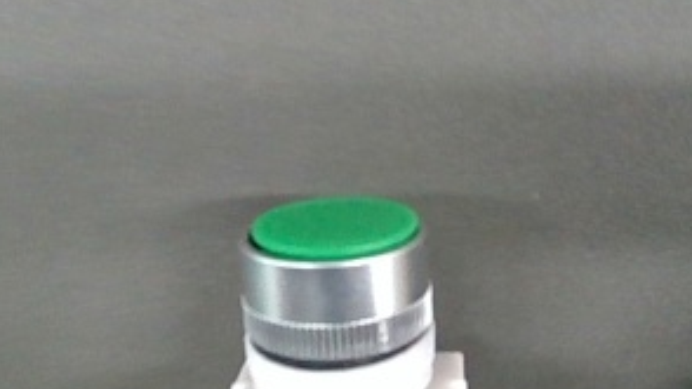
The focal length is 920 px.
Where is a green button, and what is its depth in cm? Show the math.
Position in the image: (316, 227)
Endpoints: (250, 234), (419, 225)
Apparent size = √((419 − 250)² + (234 − 225)²) = 169 px
Physical size ≈ 2.5 cm
Depth = focal length × physical size / apparent size = 920 × 2.5 / 169 = 13.6 cm
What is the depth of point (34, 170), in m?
0.16
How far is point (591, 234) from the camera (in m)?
0.17
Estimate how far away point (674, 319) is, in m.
0.17
